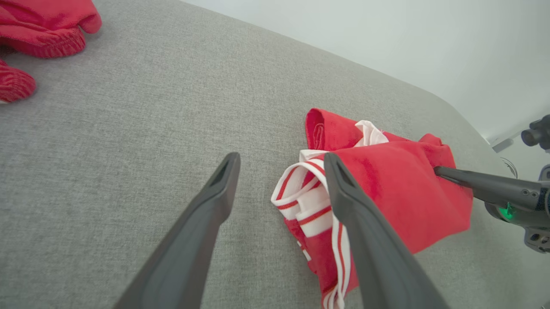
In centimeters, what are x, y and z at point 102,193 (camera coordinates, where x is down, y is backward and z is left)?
(2.9, -12.8, 10.7)

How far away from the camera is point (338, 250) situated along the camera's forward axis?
0.411 feet

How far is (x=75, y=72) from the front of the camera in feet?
0.541

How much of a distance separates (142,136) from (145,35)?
13.9 centimetres

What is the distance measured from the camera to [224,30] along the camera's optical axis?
0.300 meters

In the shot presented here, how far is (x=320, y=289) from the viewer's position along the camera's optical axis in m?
0.152

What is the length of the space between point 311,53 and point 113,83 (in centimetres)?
30.5

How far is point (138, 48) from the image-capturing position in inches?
8.15

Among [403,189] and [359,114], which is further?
[359,114]

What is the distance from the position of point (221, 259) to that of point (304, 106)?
0.608 ft

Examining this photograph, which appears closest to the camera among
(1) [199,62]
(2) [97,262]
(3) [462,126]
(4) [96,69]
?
(2) [97,262]

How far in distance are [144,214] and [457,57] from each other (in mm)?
871

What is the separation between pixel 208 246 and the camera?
0.070m

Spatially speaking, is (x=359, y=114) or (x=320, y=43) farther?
(x=320, y=43)

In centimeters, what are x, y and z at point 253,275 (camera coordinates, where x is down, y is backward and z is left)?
(8.6, -14.0, 1.3)

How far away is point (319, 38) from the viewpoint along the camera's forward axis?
55.8 cm

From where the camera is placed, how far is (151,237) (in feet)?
0.418

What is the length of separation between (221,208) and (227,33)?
291 millimetres

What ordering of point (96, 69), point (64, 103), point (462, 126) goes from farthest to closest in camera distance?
point (462, 126) > point (96, 69) > point (64, 103)

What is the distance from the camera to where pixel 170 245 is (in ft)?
0.197

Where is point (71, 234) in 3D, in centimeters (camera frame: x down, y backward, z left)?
(4.9, -11.3, 11.5)

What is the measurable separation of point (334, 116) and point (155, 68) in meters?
0.183

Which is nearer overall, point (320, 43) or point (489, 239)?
point (489, 239)
